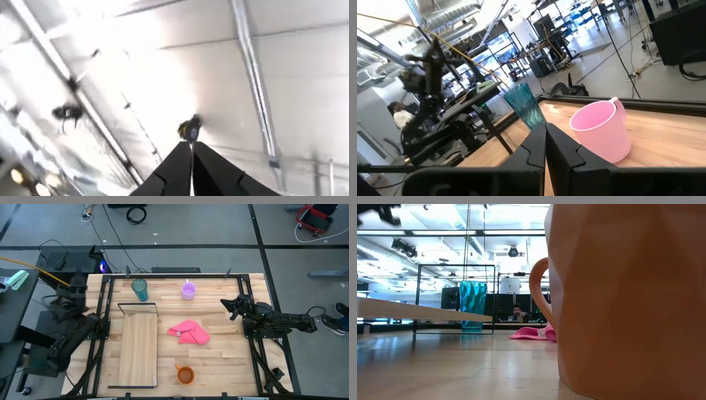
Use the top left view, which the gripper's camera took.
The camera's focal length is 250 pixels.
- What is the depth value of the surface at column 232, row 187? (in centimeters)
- 6.6 cm
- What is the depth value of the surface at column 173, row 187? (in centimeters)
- 6.5 cm
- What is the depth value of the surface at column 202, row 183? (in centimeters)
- 8.9 cm
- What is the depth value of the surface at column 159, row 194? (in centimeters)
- 6.1 cm
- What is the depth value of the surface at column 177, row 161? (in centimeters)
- 8.2 cm
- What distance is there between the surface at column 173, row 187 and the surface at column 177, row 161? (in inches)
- 0.7 in
